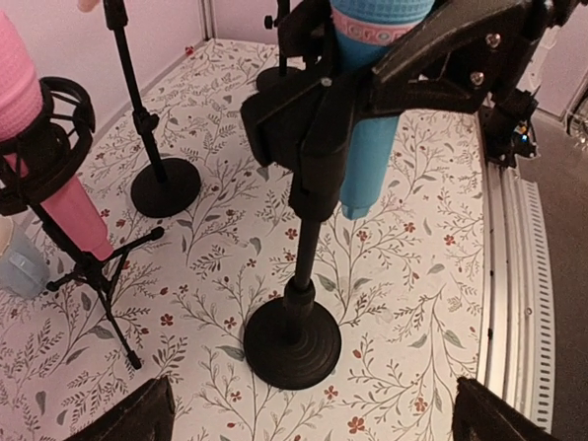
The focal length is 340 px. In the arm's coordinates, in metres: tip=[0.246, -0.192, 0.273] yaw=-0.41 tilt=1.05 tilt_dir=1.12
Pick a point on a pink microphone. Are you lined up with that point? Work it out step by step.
Pink microphone: at (69, 206)
Spot straight below the gripper: (294, 425)
Error right in the picture: about -0.162 m
Error up in the picture: about 0.111 m
Picture right, in the arm's axes = (cos(yaw), sin(yaw)) = (cos(-0.41), sin(-0.41)) = (0.917, -0.399)
Picture up, in the arm's axes = (-sin(yaw), cos(yaw)) = (0.399, 0.917)
Move = error right * picture right + error up * picture up = -0.162 * (0.917, -0.399) + 0.111 * (0.399, 0.917) = (-0.104, 0.166) m
New position = tip + move = (0.246, -0.192) + (-0.104, 0.166) = (0.142, -0.026) m
Distance to move = sqrt((-0.104)^2 + 0.166^2) = 0.196 m
Lined up (within 0.02 m)? 0.196 >= 0.02, so no
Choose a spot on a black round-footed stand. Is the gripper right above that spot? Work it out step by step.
Black round-footed stand: at (292, 339)
Spot straight below the gripper: (294, 425)
Error right in the picture: about -0.003 m
Error up in the picture: about 0.092 m
Picture right, in the arm's axes = (cos(yaw), sin(yaw)) = (cos(-0.41), sin(-0.41)) = (0.917, -0.399)
Picture up, in the arm's axes = (-sin(yaw), cos(yaw)) = (0.399, 0.917)
Move = error right * picture right + error up * picture up = -0.003 * (0.917, -0.399) + 0.092 * (0.399, 0.917) = (0.034, 0.086) m
New position = tip + move = (0.246, -0.192) + (0.034, 0.086) = (0.280, -0.106) m
Distance to move = sqrt(0.034^2 + 0.086^2) = 0.092 m
Lined up (within 0.02 m)? 0.092 >= 0.02, so no
